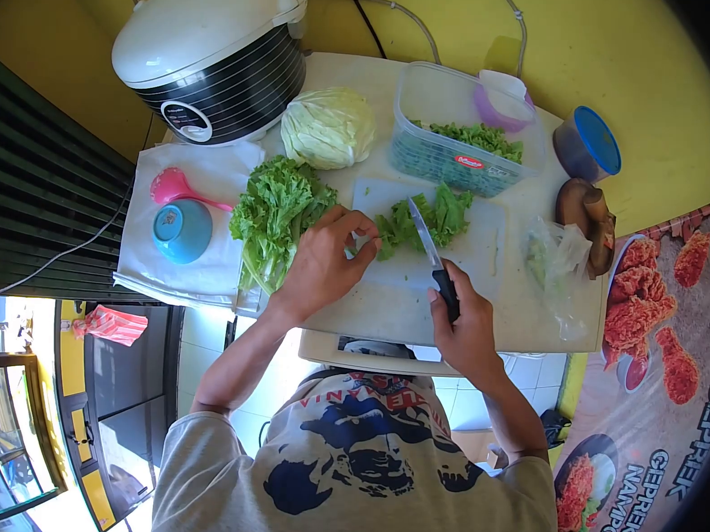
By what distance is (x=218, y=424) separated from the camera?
0.861 ft

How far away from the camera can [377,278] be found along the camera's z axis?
1.242 ft

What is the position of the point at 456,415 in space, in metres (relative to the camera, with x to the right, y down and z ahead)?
(0.585, 0.828, 1.307)

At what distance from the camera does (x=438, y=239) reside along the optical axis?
364 mm

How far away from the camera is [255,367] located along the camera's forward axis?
30.3 cm

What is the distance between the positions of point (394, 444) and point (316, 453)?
7.7 cm

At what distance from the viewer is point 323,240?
0.927 feet

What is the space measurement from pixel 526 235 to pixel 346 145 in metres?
0.32

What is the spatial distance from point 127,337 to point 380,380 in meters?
1.00

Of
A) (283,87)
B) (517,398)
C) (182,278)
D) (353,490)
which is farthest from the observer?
(182,278)

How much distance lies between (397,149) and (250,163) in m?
0.22

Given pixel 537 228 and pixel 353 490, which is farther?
pixel 537 228

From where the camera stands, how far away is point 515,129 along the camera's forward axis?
0.34m

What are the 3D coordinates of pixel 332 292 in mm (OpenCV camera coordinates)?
(-23, 27, 286)

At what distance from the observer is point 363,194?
38.1 cm

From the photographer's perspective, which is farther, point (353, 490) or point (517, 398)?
point (517, 398)

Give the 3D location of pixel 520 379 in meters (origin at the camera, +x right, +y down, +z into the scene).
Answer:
(1.048, 0.701, 1.401)

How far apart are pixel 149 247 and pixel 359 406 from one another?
0.40 meters

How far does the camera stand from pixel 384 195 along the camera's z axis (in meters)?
0.39

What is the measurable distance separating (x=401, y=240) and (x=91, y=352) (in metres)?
1.06

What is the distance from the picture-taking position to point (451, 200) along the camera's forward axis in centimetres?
37.3

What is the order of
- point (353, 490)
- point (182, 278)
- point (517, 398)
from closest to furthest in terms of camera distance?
1. point (353, 490)
2. point (517, 398)
3. point (182, 278)
